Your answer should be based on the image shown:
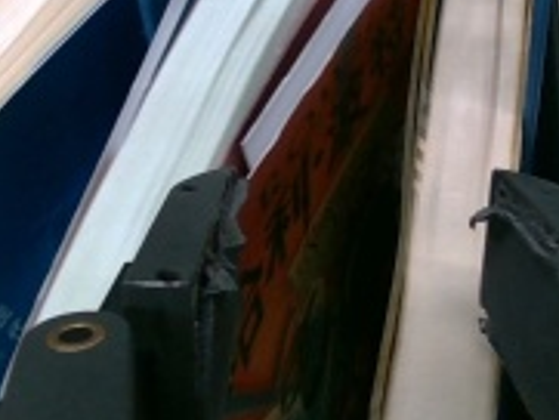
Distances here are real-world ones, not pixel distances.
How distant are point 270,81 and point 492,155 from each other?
4.6cm

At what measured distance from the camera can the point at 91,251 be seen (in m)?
0.110

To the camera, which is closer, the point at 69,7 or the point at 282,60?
the point at 282,60

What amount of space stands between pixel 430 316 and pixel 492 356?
11 mm

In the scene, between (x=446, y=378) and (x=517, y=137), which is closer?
(x=446, y=378)

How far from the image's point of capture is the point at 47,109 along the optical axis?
15.2cm

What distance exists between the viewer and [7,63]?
0.481 ft

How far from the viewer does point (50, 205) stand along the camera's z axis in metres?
0.167

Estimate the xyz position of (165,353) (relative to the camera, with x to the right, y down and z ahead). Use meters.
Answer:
(-0.012, 0.015, 0.070)

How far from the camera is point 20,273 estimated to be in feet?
0.535

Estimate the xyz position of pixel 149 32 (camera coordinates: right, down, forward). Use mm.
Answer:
(-28, -39, 147)

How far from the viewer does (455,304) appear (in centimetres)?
10.7

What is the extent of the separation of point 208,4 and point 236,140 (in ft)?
0.126

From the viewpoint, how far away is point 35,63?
14.5cm

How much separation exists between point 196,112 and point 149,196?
0.063ft

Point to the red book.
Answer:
(332, 257)

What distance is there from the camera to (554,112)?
0.149m
